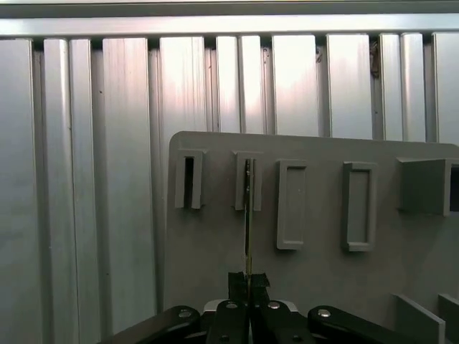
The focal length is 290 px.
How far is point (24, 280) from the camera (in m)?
0.194
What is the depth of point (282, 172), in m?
0.182
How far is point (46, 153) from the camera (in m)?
0.196
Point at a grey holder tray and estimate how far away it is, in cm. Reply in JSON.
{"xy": [356, 234], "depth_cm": 18.5}
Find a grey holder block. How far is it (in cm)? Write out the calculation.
Pixel: (359, 175)
Opposite edges: (358, 251), (360, 162)
Size in pixels = √((360 − 358)² + (251 − 162)²) = 89 px
Physical size ≈ 5.8 cm
Distance from the camera = focal length × physical size ÷ size in pixels = 290 × 5.8 ÷ 89 = 18.9 cm
